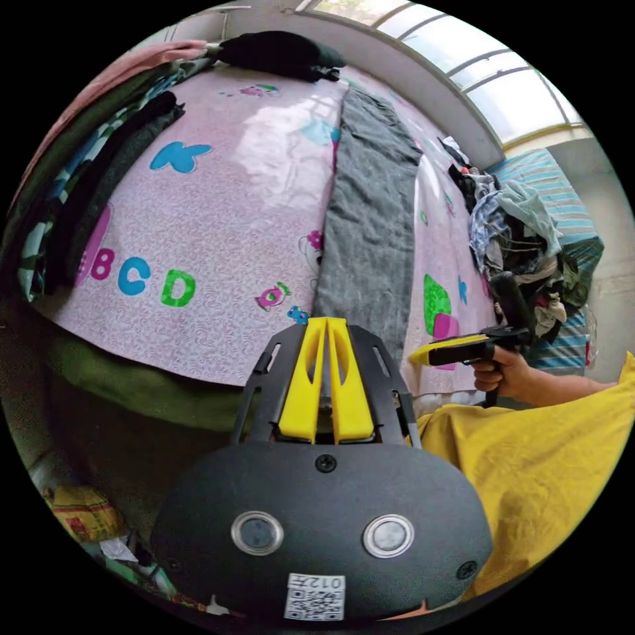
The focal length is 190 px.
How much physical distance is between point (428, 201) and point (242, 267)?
20.27 inches

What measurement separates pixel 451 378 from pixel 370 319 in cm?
29.5

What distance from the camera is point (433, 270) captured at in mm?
360

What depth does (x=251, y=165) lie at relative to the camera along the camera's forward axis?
0.21 meters

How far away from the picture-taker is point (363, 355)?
0.306ft

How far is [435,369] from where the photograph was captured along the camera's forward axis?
339 millimetres

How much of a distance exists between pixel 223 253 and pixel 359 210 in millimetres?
223

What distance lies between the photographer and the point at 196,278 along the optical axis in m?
0.17

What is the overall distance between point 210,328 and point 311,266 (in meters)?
0.15

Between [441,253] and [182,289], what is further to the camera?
[441,253]

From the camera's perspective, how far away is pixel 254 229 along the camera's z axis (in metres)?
0.21

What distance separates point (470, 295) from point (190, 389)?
28.06 inches

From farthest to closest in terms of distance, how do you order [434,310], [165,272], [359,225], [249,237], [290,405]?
[434,310] → [359,225] → [249,237] → [165,272] → [290,405]

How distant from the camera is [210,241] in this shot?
0.18 metres

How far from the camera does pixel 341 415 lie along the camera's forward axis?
67 mm

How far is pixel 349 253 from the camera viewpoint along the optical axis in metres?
0.26

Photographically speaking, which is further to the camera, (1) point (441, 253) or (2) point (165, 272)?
(1) point (441, 253)

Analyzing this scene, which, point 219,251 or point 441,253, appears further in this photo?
point 441,253

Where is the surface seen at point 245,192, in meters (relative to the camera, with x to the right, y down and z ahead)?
(-0.102, -0.176, 0.203)

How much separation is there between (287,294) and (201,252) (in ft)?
0.38

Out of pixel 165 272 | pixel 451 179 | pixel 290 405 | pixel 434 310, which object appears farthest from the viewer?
pixel 451 179

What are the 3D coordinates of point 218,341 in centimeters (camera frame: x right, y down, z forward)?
(-10.7, 2.0, 17.8)

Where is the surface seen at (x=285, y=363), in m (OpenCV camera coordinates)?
(-0.017, 0.020, 0.088)
